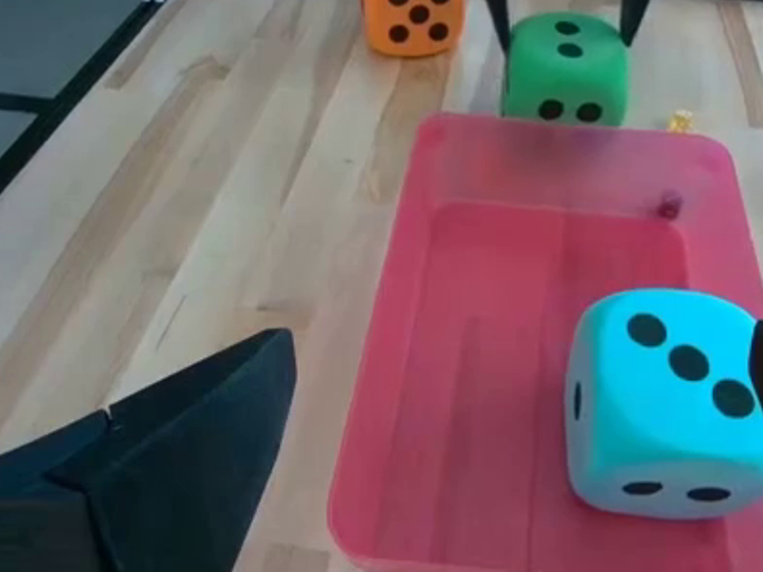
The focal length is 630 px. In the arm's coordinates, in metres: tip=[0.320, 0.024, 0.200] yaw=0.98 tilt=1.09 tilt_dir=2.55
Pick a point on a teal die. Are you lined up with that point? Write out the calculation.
Teal die: pixel (671, 449)
Spot straight below the gripper: below the image
Error right in the image ≈ 0.062 m
Error up in the image ≈ 0.044 m
Image right, in the arm's axes = (cos(yaw), sin(yaw)) = (cos(0.98), sin(0.98)) = (0.557, 0.830)
Image up, in the arm's axes = (-sin(yaw), cos(yaw)) = (-0.830, 0.557)
Move = error right × image right + error up × image up = 0.062 × (0.557, 0.830) + 0.044 × (-0.830, 0.557) = (-0.002, 0.076) m
Goal = tip + move = (0.320, 0.024) + (-0.002, 0.076) = (0.318, 0.100) m
Distance to move = √((-0.002)² + 0.076²) = 0.076 m
Lined up (within 0.02 m)? 0.076 ≥ 0.02, so no
